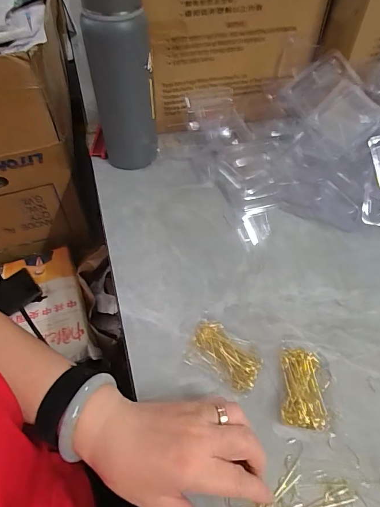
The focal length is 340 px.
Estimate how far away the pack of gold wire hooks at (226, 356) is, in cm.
35.3
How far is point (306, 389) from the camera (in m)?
0.32
